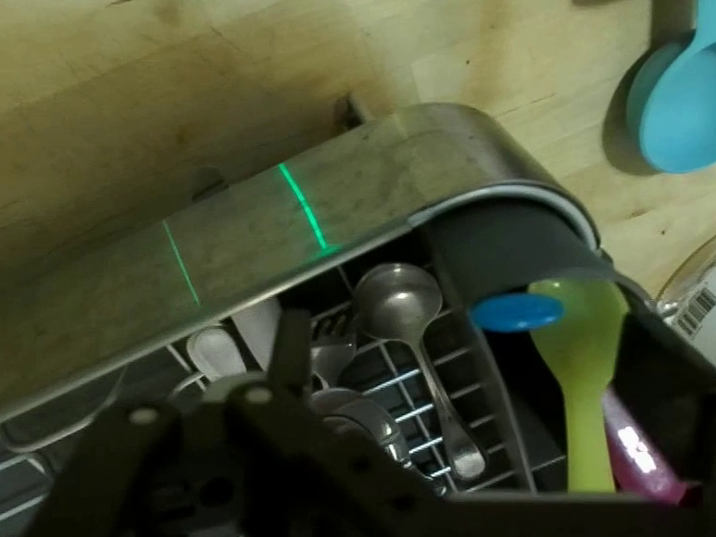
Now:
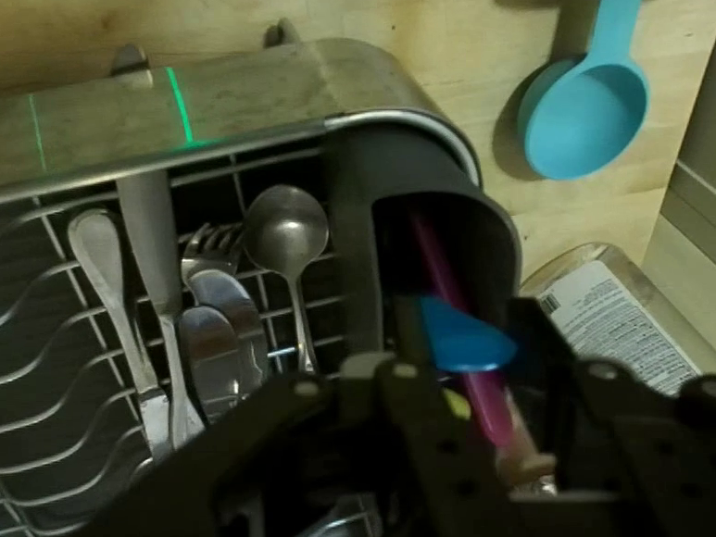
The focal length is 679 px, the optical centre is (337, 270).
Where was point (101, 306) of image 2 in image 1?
hidden
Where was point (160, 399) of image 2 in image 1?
hidden
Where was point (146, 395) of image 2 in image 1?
hidden
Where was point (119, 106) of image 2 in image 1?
[205, 239]
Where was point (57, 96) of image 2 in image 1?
[147, 239]
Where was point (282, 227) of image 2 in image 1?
[394, 299]
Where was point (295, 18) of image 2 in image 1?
[363, 82]
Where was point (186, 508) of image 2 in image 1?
on the gripper
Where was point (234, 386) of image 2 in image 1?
hidden
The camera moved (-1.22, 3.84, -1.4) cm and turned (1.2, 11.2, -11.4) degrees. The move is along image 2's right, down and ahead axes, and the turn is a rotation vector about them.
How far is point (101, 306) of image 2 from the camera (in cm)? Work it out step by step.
Match in image 1: hidden, so can't triangulate
Depth by eye ≈ 33.2 cm
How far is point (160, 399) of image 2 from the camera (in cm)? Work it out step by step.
Match in image 1: hidden, so can't triangulate
Depth by eye ≈ 37.6 cm
